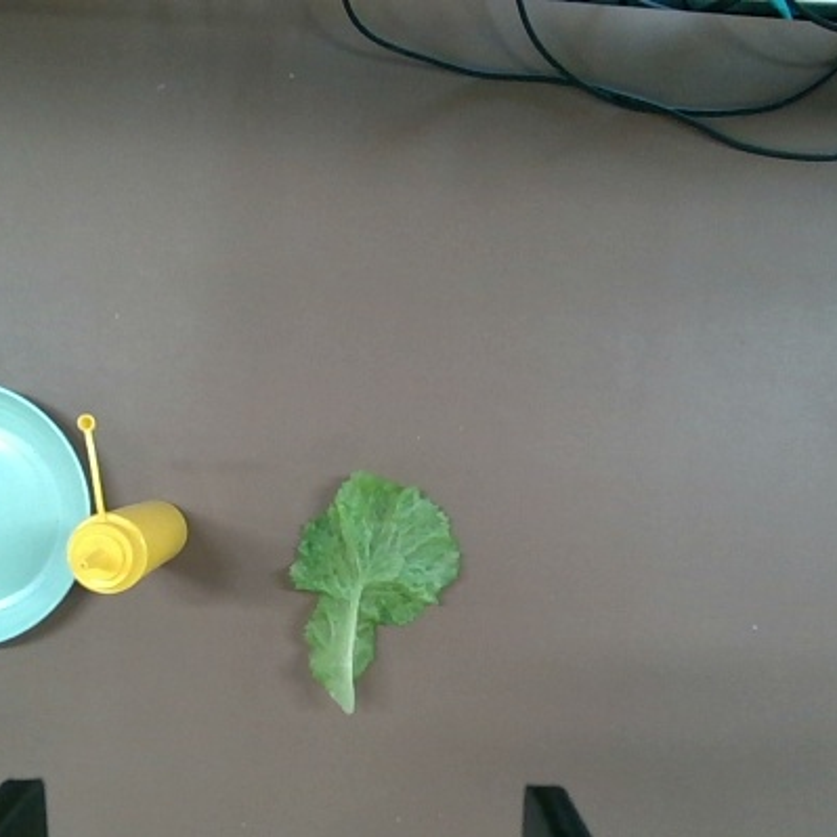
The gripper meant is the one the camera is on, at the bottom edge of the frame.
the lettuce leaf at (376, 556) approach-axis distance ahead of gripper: 437 millimeters
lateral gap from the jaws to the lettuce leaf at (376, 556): Right by 36 millimeters
